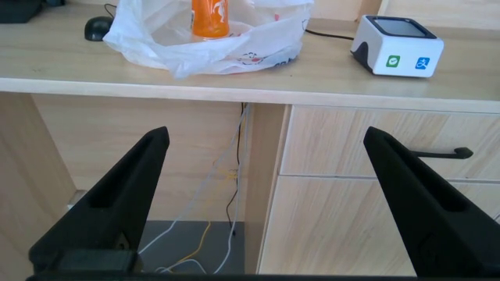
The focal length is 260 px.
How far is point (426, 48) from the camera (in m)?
0.375
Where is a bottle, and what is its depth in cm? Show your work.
Pixel: (211, 12)
Endpoints: (191, 19), (228, 19)
Size in the image = 228 - 191 = 37 px
True size ≈ 6.3 cm
Distance from the camera = focal length × true size / size in the image = 260 × 6.3 / 37 = 44.3 cm
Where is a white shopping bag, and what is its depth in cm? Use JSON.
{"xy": [224, 55], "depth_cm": 30.3}
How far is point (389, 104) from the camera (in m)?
0.347
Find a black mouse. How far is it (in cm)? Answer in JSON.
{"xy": [98, 26], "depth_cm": 45.6}
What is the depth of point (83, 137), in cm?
95.1
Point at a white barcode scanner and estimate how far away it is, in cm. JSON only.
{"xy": [396, 49], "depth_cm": 37.6}
